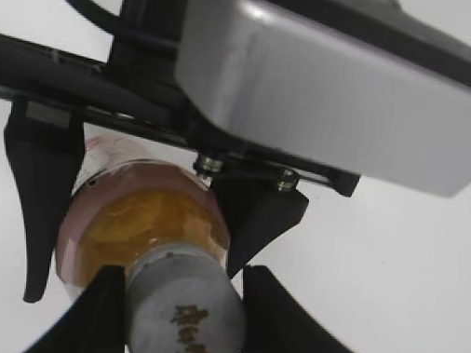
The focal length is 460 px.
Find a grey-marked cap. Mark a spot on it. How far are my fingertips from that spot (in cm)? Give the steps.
Where the fingertips would meet: at (185, 300), depth ≈ 12.1 cm
Grey-marked cap: at (184, 310), depth ≈ 10.0 cm
Ahead = object depth - fingertip depth = 10.0 - 12.1 = -2.1 cm
Right of the fingertips ≈ 0.0 cm
Down from the fingertips ≈ -0.2 cm
Total distance = √(ahead² + right² + down²) = √((-2.1)² + 0.0² + (-0.2)²) = 2.1 cm
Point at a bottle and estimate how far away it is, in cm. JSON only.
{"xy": [143, 216], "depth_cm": 13.7}
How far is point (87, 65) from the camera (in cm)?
13.8
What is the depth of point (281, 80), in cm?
7.4
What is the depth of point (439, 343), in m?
0.444
